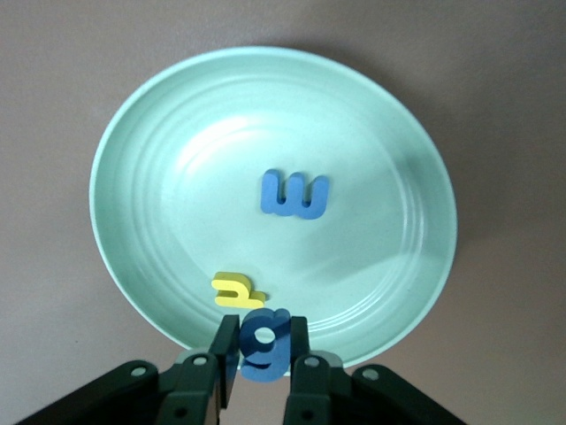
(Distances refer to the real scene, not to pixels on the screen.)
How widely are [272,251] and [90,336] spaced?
181mm

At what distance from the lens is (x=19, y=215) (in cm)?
23.3

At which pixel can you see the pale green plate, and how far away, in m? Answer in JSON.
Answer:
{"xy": [178, 177], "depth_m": 0.202}

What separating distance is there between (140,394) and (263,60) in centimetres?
13.6

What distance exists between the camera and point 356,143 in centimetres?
17.7

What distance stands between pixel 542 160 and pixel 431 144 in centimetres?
7.1

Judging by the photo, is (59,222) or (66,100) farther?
(59,222)

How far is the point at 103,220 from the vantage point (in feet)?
0.651

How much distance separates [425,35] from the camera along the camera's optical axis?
158 mm

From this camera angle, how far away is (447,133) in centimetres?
17.5

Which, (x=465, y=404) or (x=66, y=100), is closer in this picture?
(x=66, y=100)

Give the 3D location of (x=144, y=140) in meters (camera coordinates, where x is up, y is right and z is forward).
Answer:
(0.042, -0.077, 0.187)

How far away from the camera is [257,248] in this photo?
8.52 inches

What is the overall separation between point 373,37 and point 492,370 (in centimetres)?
23.3

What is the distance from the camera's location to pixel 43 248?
243mm

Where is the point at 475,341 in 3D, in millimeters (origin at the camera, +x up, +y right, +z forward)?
(-85, 129, 230)

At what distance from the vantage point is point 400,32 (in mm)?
158

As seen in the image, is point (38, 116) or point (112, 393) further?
point (38, 116)
